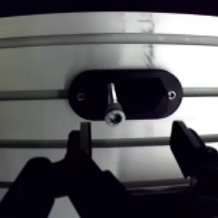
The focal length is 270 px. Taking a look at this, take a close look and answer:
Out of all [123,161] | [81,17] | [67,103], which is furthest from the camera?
[123,161]

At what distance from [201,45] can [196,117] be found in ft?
0.23

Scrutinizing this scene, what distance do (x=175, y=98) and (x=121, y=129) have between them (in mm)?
59

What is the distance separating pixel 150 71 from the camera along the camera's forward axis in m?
0.24

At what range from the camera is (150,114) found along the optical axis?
24.5cm

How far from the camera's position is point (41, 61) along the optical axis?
0.24 meters

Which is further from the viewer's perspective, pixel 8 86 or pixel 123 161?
pixel 123 161

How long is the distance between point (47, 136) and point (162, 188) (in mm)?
137

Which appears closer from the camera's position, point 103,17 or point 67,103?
point 103,17

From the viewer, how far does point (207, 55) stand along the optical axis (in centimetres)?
24.4

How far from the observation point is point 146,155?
0.886 feet

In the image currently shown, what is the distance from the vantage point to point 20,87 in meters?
0.24

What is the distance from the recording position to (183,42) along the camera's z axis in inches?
9.61

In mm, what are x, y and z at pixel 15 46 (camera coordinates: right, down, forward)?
(-85, -57, 233)

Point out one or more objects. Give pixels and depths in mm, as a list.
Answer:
- black oval holder (140, 95): 240 mm

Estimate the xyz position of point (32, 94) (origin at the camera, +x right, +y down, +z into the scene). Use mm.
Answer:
(-72, -14, 250)

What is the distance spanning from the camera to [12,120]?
0.25 meters

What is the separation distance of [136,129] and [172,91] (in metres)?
0.05
